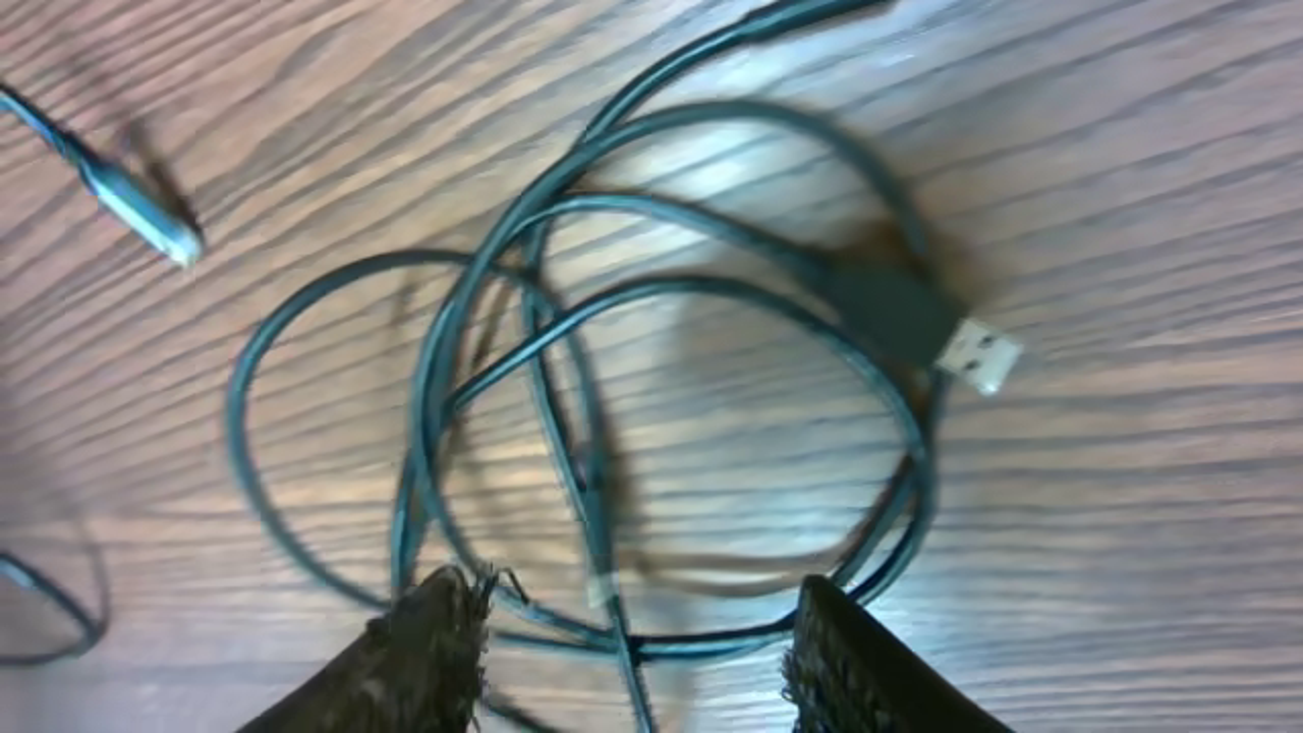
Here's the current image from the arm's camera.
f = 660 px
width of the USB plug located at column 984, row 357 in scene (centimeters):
1.6
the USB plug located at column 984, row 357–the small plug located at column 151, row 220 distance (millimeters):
234
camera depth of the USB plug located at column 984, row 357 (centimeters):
13.9
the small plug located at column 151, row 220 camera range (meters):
0.199
